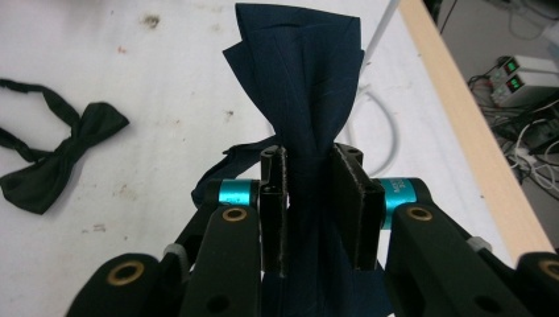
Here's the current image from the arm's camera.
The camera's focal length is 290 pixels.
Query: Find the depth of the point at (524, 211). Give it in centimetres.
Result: 30.8 cm
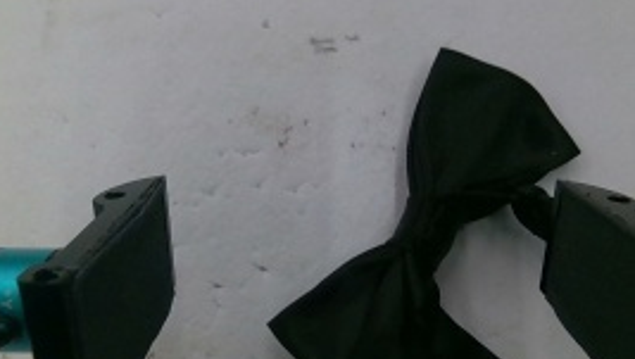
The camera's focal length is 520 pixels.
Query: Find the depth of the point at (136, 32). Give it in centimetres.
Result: 17.7 cm
